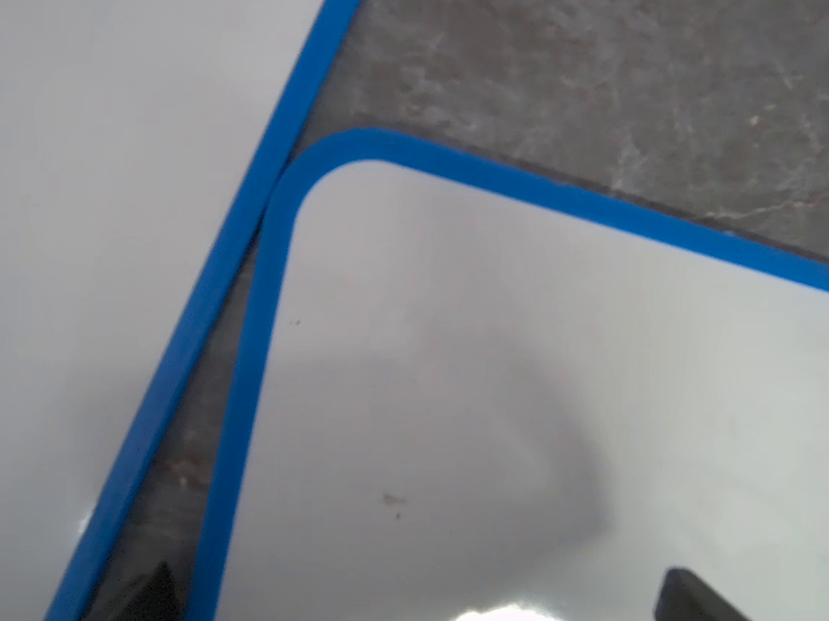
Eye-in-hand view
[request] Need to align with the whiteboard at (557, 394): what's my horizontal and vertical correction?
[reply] right by 35 millimeters, up by 25 millimeters
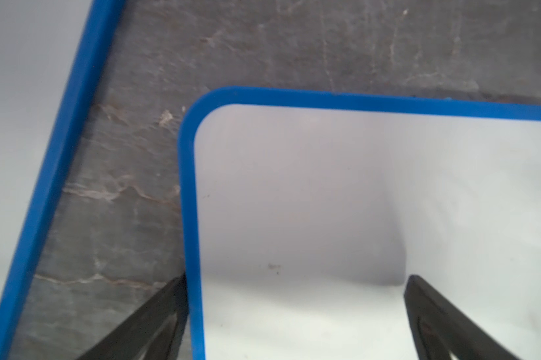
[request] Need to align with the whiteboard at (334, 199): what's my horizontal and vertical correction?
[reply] right by 17 millimeters, up by 34 millimeters
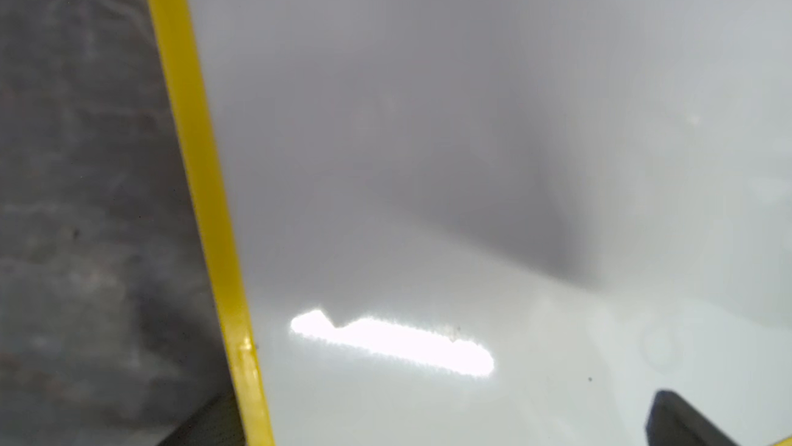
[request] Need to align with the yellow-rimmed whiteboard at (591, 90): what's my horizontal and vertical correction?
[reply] right by 36 millimeters, up by 63 millimeters
